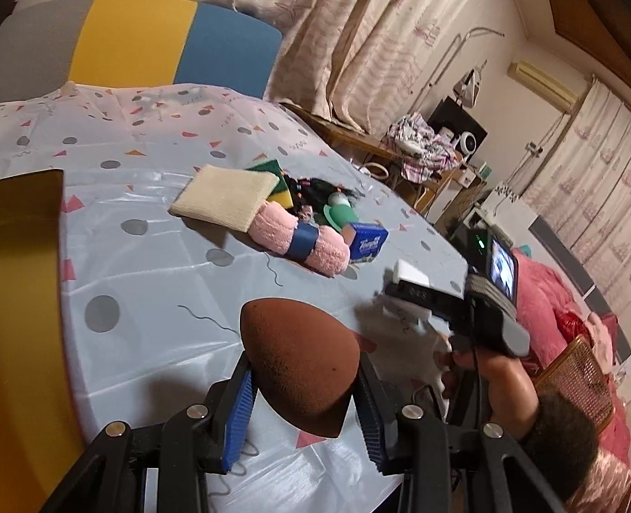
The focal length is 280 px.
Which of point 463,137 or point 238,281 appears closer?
point 238,281

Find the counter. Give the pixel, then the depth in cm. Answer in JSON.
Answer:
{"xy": [164, 285], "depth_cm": 21.5}

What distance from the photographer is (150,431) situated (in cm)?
6.0

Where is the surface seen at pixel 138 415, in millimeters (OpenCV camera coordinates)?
(-110, 96, 128)

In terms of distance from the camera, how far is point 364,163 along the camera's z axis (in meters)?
1.24

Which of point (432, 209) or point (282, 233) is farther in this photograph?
point (432, 209)

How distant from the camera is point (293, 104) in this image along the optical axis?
3.781ft

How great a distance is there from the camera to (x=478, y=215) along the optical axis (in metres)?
2.50

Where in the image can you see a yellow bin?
(0, 330)

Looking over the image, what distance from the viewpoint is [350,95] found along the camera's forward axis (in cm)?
128.8

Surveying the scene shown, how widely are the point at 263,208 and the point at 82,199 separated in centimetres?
21.7

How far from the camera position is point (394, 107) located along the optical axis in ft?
5.25

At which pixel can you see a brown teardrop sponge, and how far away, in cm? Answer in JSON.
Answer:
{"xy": [299, 367], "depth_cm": 9.3}

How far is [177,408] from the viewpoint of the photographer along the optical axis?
0.477ft

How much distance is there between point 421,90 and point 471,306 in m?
2.10

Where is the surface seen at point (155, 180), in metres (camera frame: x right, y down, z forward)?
(-0.210, -0.106, 0.321)

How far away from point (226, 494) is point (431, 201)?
2433mm

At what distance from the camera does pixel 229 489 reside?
0.12m

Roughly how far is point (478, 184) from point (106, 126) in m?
3.05

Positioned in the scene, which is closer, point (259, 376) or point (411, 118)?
point (259, 376)
